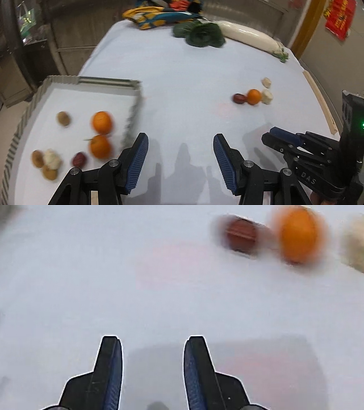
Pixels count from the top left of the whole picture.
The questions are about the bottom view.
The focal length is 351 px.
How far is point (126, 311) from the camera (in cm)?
19.1
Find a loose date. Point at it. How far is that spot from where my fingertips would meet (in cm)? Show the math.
Where the fingertips would meet: pixel (149, 356), depth ≈ 12.9 cm
Loose date: pixel (241, 233), depth ≈ 19.3 cm
Forward = object depth - fingertip depth = 19.3 - 12.9 = 6.4 cm
Right of the fingertips ≈ 5.3 cm
Down from the fingertips ≈ -5.2 cm
Straight-line distance = sqrt(forward^2 + right^2 + down^2) = sqrt(6.4^2 + 5.3^2 + (-5.2)^2) = 9.8 cm
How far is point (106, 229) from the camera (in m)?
0.239
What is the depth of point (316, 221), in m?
0.169
